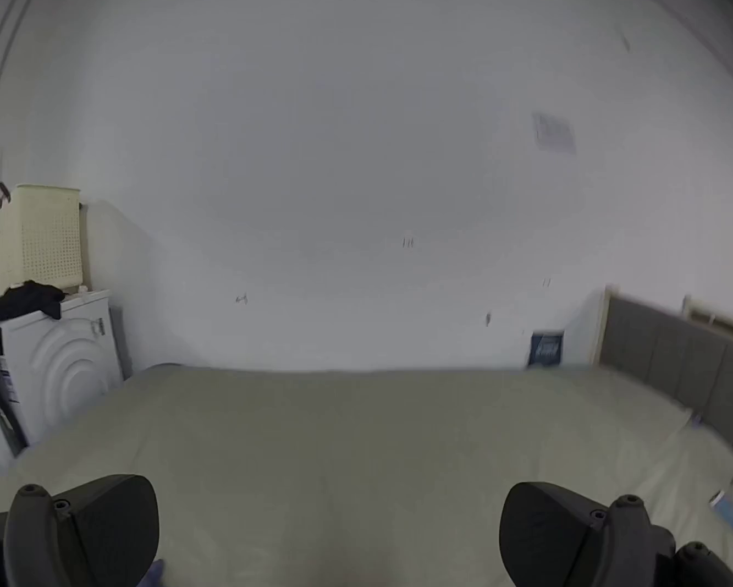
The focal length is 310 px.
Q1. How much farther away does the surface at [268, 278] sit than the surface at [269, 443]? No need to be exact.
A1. ~50 centimeters

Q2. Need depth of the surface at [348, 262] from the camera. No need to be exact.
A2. ~115 centimeters

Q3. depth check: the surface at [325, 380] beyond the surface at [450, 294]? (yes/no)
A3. No

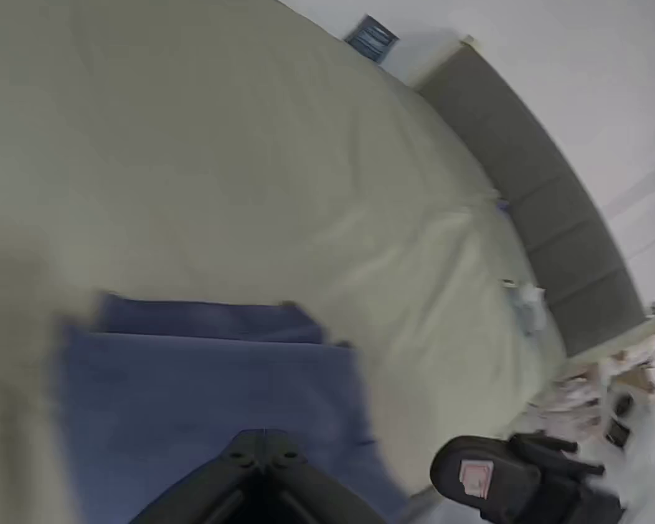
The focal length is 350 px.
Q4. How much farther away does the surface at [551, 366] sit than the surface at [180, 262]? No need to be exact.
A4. ~57 centimeters

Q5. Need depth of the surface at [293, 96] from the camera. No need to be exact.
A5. ~54 centimeters

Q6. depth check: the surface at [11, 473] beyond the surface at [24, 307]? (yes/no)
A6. No

